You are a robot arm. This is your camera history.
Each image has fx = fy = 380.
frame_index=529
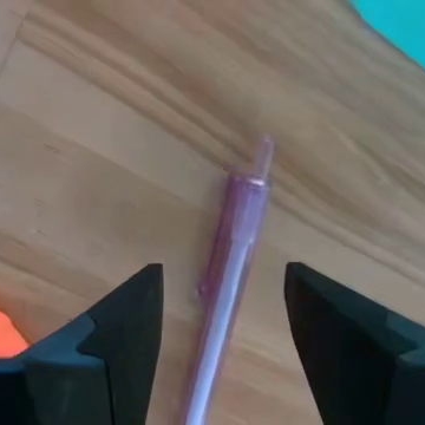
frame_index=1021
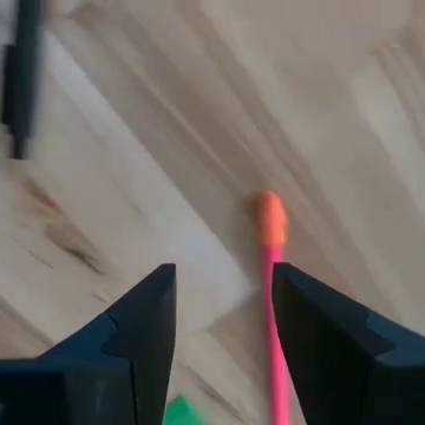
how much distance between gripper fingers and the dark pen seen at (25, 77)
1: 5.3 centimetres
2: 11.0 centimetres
2
